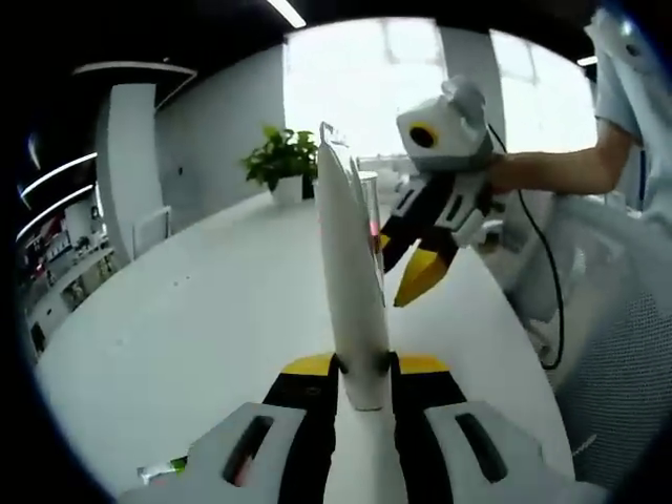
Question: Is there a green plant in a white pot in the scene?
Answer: Yes, a green plant in a white pot is visible.

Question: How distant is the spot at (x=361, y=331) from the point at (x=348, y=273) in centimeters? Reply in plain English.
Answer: The real-world distance between the point at (x=348, y=273) and the spot at (x=361, y=331) is approximately 2.7 cm.

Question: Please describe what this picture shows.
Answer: A wide-angle view shows a gripper with black and yellow fingers holding a long white object above a white table, while a person operates a second, similar gripper beside it and a potted plant stands in the background.

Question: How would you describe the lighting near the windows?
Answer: The windows are very bright and appear overexposed.

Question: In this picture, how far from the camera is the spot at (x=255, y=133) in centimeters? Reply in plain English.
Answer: The spot at (x=255, y=133) is at a depth of 205.2 cm.

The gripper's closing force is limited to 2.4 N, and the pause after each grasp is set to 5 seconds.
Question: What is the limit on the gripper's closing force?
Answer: The closing force is limited to 2.4 N.

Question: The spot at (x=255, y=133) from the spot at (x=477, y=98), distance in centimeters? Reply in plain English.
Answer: The actual distance between the spot at (x=255, y=133) and the spot at (x=477, y=98) is close to 262.1 cm.

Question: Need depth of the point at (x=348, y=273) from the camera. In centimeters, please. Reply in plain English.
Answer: The point at (x=348, y=273) has a depth from the camera of 8.7 cm.

